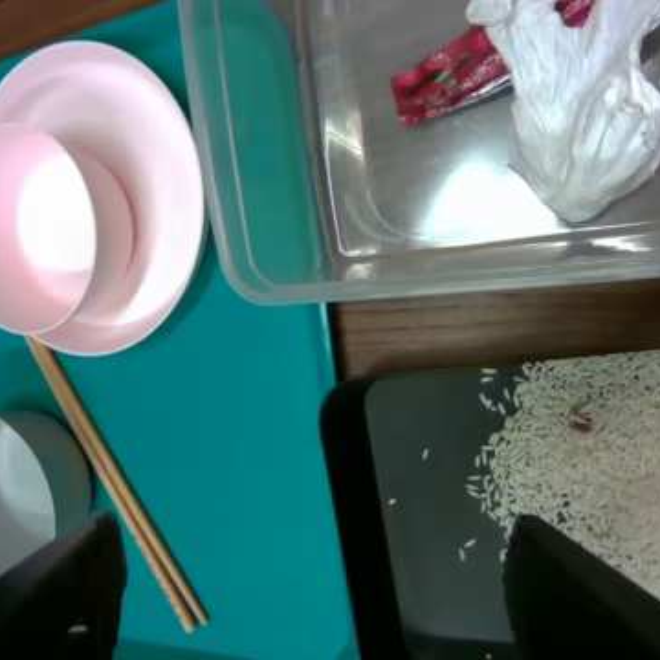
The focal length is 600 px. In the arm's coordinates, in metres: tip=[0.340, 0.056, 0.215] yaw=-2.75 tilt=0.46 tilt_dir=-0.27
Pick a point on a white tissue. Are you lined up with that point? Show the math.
White tissue: pixel (600, 121)
Where the gripper would land: (477, 336)
Error right in the image ≈ 0.046 m
Error up in the image ≈ 0.091 m
Image right, in the arm's axes = (cos(yaw), sin(yaw)) = (cos(-2.75), sin(-2.75)) = (-0.924, -0.382)
Image up, in the arm's axes = (-sin(yaw), cos(yaw)) = (0.382, -0.924)
Move = error right · image right + error up · image up = 0.046 · (-0.924, -0.382) + 0.091 · (0.382, -0.924) = (-0.008, -0.102) m
Target = tip + move = (0.340, 0.056) + (-0.008, -0.102) = (0.332, -0.046) m
Distance to move = √((-0.008)² + (-0.102)²) = 0.102 m
Lined up (within 0.02 m)? 0.102 ≥ 0.02, so no
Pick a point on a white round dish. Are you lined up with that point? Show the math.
White round dish: pixel (10, 495)
Where the gripper would land: (477, 336)
Error right in the image ≈ -0.325 m
Error up in the image ≈ -0.142 m
Image right, in the arm's axes = (cos(yaw), sin(yaw)) = (cos(-2.75), sin(-2.75)) = (-0.924, -0.382)
Image up, in the arm's axes = (-sin(yaw), cos(yaw)) = (0.382, -0.924)
Move = error right · image right + error up · image up = -0.325 · (-0.924, -0.382) + (-0.142) · (0.382, -0.924) = (0.246, 0.255) m
Target = tip + move = (0.340, 0.056) + (0.246, 0.255) = (0.586, 0.311) m
Distance to move = √(0.246² + 0.255²) = 0.354 m
Lined up (within 0.02 m)? 0.354 ≥ 0.02, so no
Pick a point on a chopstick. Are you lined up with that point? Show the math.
Chopstick: pixel (176, 587)
Where the gripper would land: (477, 336)
Error right in the image ≈ -0.182 m
Error up in the image ≈ -0.181 m
Image right, in the arm's axes = (cos(yaw), sin(yaw)) = (cos(-2.75), sin(-2.75)) = (-0.924, -0.382)
Image up, in the arm's axes = (-sin(yaw), cos(yaw)) = (0.382, -0.924)
Move = error right · image right + error up · image up = -0.182 · (-0.924, -0.382) + (-0.181) · (0.382, -0.924) = (0.099, 0.237) m
Target = tip + move = (0.340, 0.056) + (0.099, 0.237) = (0.439, 0.293) m
Distance to move = √(0.099² + 0.237²) = 0.257 m
Lined up (within 0.02 m)? 0.257 ≥ 0.02, so no
